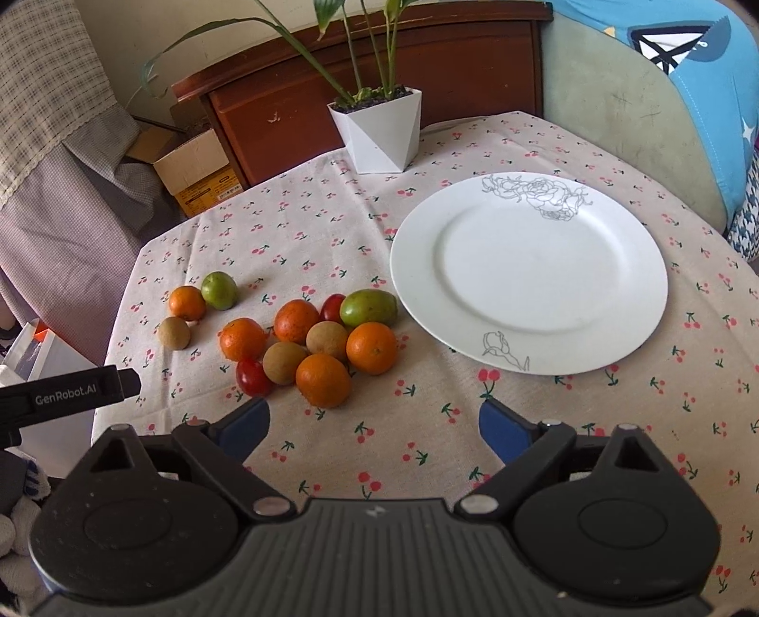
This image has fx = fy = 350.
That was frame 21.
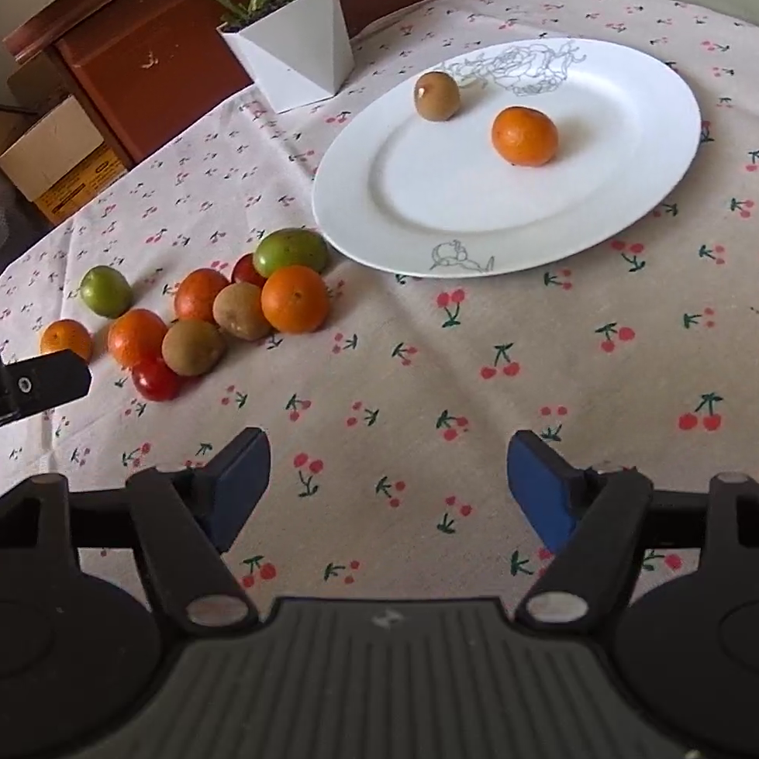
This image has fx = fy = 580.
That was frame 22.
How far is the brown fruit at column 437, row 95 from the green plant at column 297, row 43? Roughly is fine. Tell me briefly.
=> About 148 millimeters.
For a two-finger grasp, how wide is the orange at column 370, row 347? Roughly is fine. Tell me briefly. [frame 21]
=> Probably around 30 millimeters.
